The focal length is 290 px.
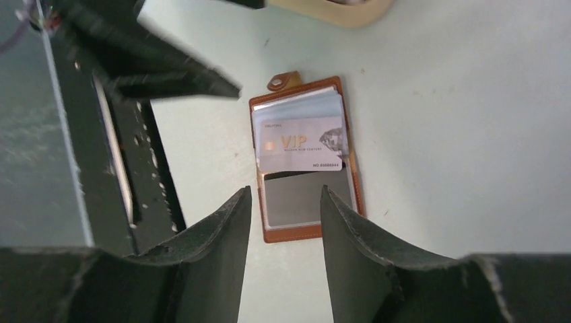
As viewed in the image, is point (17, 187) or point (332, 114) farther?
point (17, 187)

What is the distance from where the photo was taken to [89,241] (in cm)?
36.3

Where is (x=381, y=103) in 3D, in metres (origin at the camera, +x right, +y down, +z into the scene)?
(0.093, -0.057, 0.287)

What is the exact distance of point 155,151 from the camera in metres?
0.36

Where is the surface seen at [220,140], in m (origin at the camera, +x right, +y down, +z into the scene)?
(-0.078, -0.024, 0.334)

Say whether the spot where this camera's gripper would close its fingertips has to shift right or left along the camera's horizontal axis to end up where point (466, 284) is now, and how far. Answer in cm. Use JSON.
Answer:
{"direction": "right", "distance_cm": 2.4}

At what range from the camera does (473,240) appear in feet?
0.82

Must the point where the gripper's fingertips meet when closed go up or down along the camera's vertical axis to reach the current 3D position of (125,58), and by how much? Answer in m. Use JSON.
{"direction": "up", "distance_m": 0.078}

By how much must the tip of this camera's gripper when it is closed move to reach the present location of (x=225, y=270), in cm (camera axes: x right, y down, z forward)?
(-1.7, 1.7, -6.1)

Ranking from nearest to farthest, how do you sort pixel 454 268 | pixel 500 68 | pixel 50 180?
pixel 454 268, pixel 500 68, pixel 50 180

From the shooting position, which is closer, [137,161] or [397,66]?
[397,66]

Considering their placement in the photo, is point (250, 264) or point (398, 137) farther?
point (250, 264)

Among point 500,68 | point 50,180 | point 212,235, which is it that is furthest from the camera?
point 50,180

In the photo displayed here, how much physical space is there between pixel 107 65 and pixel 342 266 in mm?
172

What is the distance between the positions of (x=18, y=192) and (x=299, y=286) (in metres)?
0.42

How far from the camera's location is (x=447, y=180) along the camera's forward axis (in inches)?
10.34

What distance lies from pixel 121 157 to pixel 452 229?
38.2 cm

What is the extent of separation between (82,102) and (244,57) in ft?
0.80

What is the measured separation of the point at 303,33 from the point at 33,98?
1.352 ft

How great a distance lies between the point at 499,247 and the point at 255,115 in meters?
0.26

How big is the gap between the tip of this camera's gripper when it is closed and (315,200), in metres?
0.14

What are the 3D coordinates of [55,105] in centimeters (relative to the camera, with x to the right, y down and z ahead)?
(-33.3, -8.0, 41.1)

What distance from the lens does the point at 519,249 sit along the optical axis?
241 mm

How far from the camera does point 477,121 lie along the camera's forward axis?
0.26 m

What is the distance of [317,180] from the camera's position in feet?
0.94

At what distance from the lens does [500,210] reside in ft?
0.81

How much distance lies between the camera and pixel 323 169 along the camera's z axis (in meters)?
0.28
